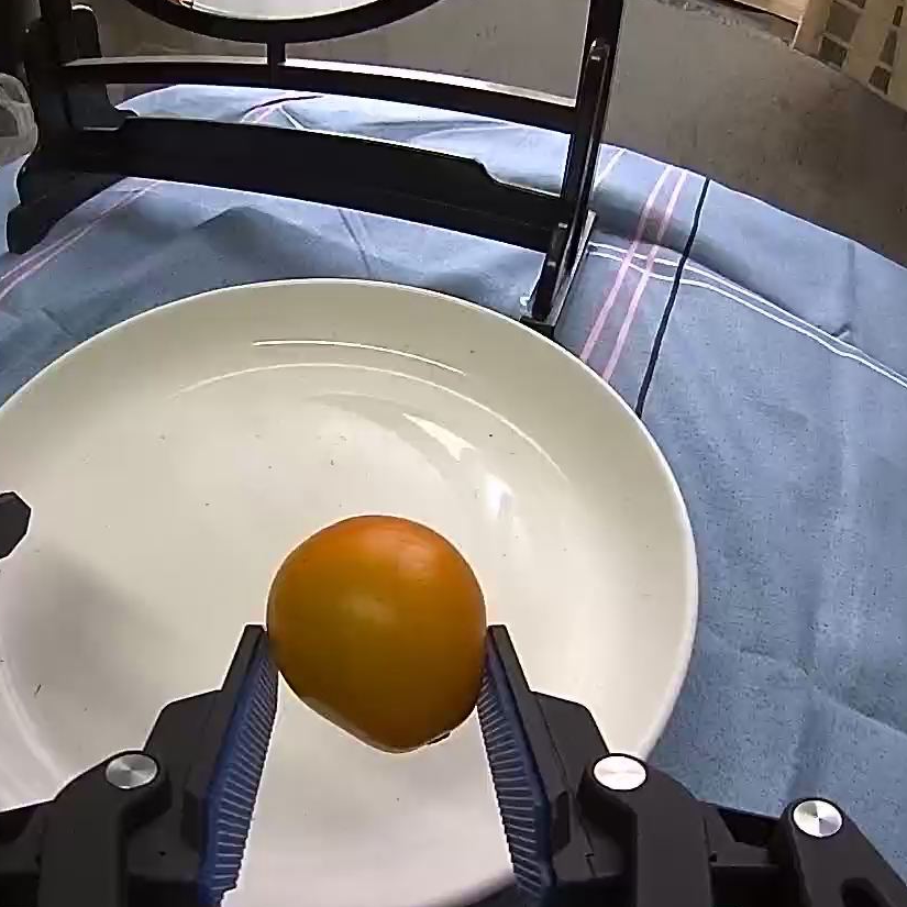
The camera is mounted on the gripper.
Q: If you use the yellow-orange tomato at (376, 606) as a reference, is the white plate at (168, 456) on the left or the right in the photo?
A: Left.
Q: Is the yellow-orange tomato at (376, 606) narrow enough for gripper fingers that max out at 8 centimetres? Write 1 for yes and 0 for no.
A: 1
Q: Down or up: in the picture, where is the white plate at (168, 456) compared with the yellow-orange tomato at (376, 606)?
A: Up.
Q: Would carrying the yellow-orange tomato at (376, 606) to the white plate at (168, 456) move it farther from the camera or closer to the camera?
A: Farther.
